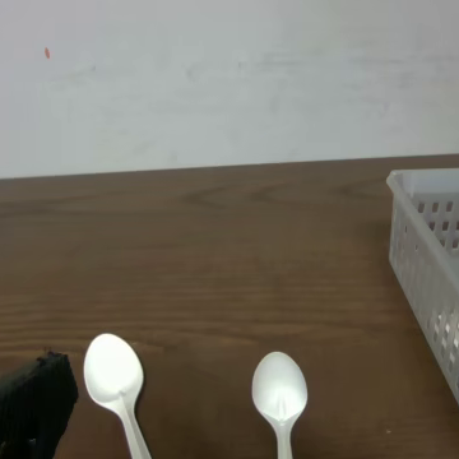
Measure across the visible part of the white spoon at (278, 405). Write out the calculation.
Actual size ≈ 3.2 cm
Edges: (255, 405), (304, 405)
Apparent size = 304 - 255 = 49 px
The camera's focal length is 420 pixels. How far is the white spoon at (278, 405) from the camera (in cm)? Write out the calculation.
Depth = focal length · actual size / apparent size = 420 · 3.2 / 49 = 27.4 cm
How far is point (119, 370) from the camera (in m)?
0.292
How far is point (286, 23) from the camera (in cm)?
51.3
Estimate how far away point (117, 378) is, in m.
0.287
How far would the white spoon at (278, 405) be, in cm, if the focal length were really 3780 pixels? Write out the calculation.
Depth = focal length · actual size / apparent size = 3780 · 3.2 / 49 = 246.9 cm
